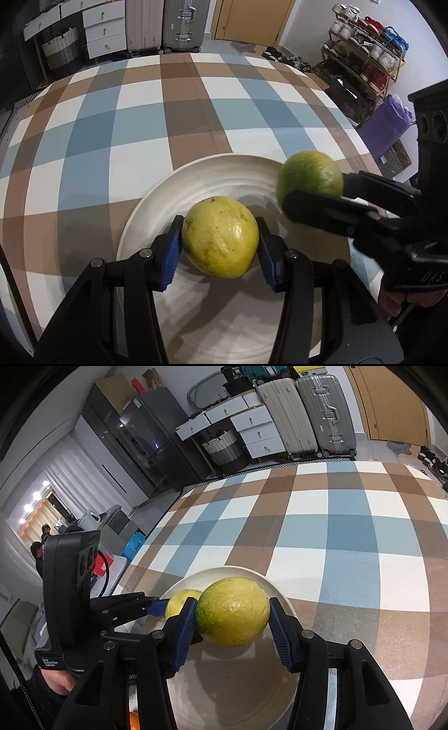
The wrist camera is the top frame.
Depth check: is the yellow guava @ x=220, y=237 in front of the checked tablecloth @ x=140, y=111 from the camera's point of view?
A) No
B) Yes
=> B
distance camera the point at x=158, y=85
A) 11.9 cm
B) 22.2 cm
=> B
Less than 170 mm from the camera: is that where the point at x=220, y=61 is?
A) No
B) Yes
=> A
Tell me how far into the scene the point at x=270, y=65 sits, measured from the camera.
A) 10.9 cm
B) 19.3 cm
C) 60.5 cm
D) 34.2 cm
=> D
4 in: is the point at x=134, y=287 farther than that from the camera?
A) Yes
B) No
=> B
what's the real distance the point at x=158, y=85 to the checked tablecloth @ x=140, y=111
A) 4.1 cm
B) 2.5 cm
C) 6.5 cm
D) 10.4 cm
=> C
